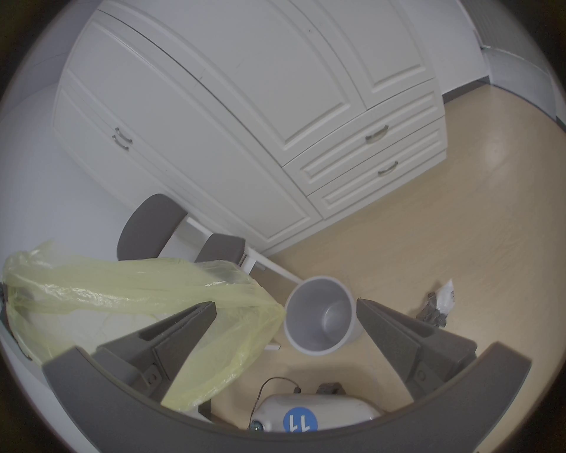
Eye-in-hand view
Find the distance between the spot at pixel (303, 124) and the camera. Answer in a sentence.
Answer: It's about 47.3 centimeters away.
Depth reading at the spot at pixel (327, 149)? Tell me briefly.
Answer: 53.9 centimeters.
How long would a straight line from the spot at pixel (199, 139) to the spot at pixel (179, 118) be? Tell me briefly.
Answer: approx 11.4 centimeters
